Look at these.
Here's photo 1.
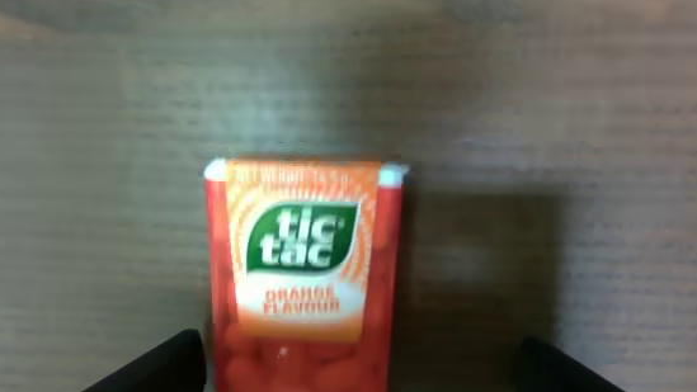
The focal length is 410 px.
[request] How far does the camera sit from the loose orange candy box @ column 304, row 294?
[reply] Approx. 7.9 cm.
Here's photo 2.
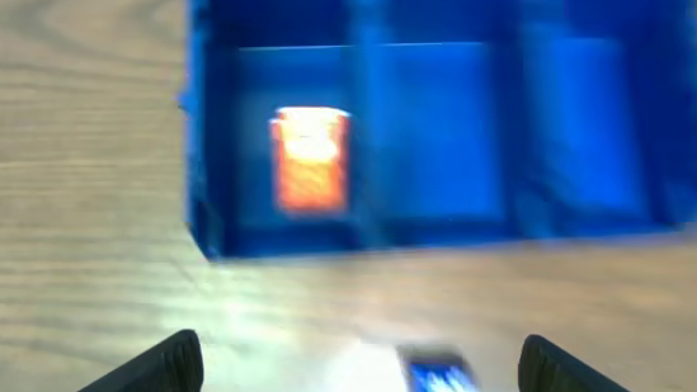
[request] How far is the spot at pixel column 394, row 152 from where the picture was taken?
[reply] Approx. 29.2 cm.
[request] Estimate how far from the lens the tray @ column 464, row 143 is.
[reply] Approx. 29.6 cm.
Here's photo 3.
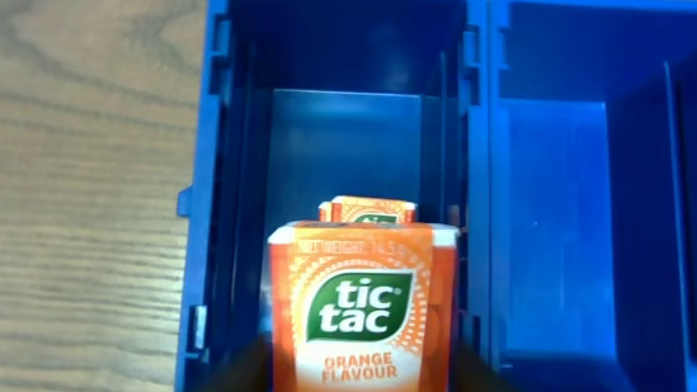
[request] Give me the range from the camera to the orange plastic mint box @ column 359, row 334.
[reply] Approx. 9.1 cm.
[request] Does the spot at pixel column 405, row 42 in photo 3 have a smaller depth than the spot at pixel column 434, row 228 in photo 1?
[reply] No.
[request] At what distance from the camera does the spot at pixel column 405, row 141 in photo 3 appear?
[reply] Approx. 22.1 cm.
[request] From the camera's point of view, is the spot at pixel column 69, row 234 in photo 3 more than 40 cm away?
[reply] No.
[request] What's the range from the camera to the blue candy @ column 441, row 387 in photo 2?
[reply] Approx. 25.0 cm.
